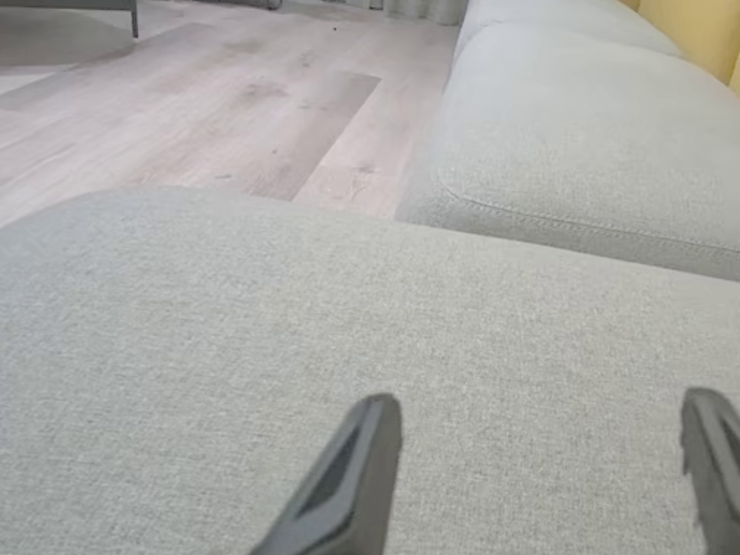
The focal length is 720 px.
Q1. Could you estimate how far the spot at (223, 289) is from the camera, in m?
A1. 0.401 m

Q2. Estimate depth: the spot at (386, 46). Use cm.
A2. 299.3 cm

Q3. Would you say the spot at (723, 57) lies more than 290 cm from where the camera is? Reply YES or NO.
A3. NO

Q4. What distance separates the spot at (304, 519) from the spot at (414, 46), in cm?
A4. 316.2 cm

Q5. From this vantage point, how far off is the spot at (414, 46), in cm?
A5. 308.5 cm

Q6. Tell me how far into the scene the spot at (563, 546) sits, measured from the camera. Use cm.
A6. 24.6 cm

